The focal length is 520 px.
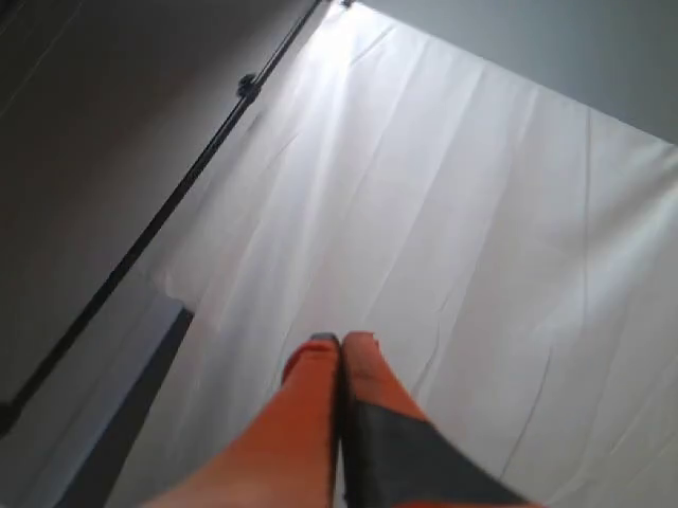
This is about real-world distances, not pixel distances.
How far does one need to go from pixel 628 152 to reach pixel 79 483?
119.8 cm

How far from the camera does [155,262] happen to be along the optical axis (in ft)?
3.261

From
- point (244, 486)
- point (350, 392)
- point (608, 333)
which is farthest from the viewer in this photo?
point (608, 333)

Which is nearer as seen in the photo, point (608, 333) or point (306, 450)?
point (306, 450)

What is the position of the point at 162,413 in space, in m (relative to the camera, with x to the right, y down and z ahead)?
(-0.304, 0.318, 0.918)

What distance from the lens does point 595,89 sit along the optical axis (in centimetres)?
98.0

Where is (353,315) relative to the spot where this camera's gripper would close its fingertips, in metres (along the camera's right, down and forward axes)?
(0.026, 0.115, 0.784)

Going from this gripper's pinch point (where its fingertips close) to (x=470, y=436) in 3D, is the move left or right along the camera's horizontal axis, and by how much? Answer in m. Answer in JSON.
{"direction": "right", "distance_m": 0.207}

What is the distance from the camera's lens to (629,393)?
82.7 centimetres

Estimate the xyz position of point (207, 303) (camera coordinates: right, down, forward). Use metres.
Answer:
(-0.235, 0.130, 0.945)

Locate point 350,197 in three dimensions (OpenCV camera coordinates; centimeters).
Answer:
(2.4, -6.2, 95.7)

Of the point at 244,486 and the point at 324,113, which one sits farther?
the point at 324,113

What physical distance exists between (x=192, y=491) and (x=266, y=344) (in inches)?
33.70

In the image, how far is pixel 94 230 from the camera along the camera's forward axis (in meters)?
0.949

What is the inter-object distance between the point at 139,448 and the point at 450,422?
0.533m

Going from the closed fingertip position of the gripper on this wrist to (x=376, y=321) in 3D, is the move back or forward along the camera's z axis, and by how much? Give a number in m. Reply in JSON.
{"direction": "forward", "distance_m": 0.780}

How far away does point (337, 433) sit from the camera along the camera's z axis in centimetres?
10.1

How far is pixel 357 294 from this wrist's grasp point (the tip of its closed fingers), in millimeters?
797

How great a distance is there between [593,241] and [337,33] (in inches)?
24.50

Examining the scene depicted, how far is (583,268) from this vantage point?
916 mm

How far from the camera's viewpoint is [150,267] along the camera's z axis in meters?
0.995

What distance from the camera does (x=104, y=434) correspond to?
40.75 inches

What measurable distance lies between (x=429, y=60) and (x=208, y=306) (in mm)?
621

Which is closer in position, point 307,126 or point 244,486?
point 244,486

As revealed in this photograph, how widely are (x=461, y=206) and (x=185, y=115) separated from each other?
1.771ft

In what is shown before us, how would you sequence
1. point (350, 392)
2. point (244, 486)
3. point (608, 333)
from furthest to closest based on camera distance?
point (608, 333) > point (350, 392) > point (244, 486)

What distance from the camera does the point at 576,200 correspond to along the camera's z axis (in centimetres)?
94.2
